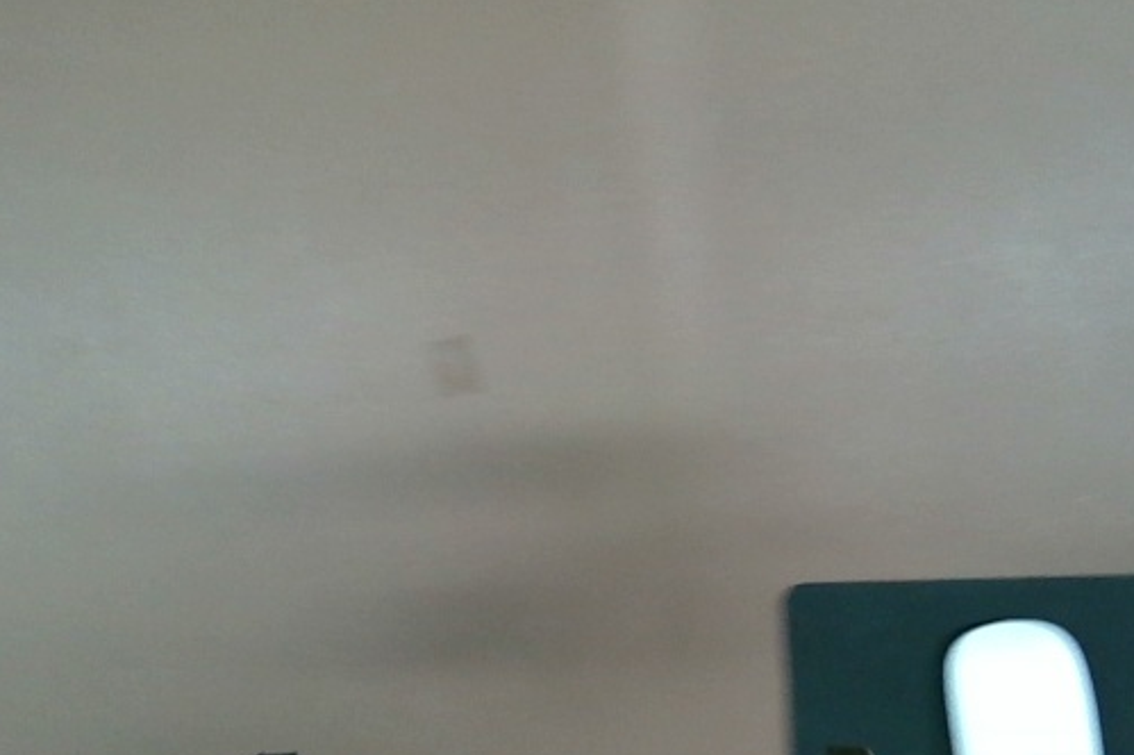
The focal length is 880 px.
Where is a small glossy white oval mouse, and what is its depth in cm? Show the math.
Location: (1016, 674)
Opposite edges: (954, 749), (1098, 728)
Span in the image = √((1098 - 954)² + (749 - 728)²) = 146 px
Real span ≈ 6.5 cm
Distance = focal length · real span / span in the image = 880 · 6.5 / 146 = 39.2 cm
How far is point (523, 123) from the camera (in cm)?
42.3
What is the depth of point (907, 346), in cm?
40.5
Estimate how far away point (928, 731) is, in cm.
42.2
